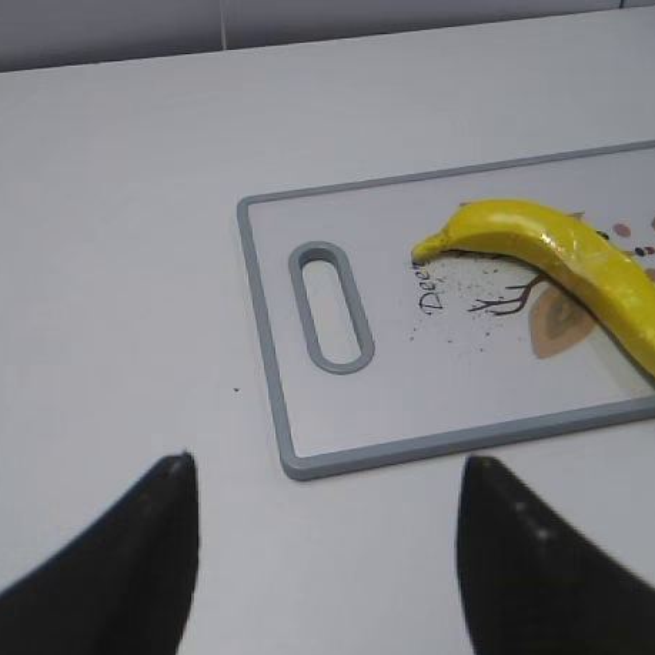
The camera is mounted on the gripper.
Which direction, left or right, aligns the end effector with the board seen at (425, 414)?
Right.
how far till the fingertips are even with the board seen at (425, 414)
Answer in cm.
24.7 cm.
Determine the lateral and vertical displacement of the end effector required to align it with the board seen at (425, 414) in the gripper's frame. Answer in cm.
5.8 cm right, 11.2 cm down.
